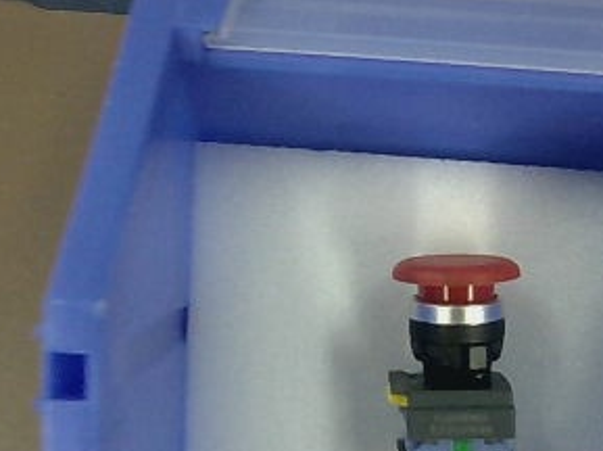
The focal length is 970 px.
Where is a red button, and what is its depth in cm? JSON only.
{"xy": [443, 278], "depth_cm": 27.8}
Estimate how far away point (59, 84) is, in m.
0.336
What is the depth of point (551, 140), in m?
0.300
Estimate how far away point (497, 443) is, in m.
0.290
